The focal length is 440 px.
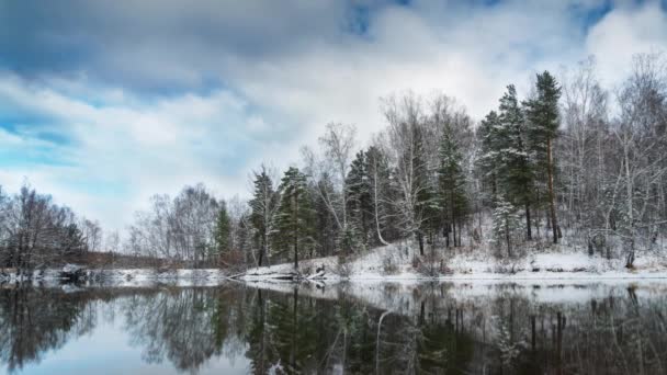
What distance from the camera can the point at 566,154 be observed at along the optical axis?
1606 inches

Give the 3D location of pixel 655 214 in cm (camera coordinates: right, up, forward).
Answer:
(2774, -232, 3822)

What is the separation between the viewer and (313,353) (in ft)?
33.1

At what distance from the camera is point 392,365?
28.1 ft

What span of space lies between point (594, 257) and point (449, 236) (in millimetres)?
15098

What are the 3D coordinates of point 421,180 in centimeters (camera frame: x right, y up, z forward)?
(906, 73, 4550)

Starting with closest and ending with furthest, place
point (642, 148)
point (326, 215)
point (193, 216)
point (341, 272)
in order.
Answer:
point (642, 148)
point (341, 272)
point (326, 215)
point (193, 216)

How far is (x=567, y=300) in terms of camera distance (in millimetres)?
18562

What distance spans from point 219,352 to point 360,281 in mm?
31541

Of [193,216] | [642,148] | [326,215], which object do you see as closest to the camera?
[642,148]

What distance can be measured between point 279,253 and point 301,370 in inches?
1825

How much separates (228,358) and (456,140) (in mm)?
46874

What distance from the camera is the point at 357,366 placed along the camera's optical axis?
342 inches

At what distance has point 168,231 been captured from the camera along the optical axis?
259 ft

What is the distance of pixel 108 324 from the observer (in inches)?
671

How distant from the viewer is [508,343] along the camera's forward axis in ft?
33.5

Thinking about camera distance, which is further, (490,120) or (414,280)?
(490,120)

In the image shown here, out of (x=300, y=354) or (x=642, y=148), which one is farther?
(x=642, y=148)

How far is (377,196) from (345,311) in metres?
31.9

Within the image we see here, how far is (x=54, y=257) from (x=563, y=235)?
216 feet

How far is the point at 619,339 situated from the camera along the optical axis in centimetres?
1007

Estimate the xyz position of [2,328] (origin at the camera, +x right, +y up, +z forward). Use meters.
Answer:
(-11.37, -4.85, 15.25)

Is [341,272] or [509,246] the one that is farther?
[341,272]
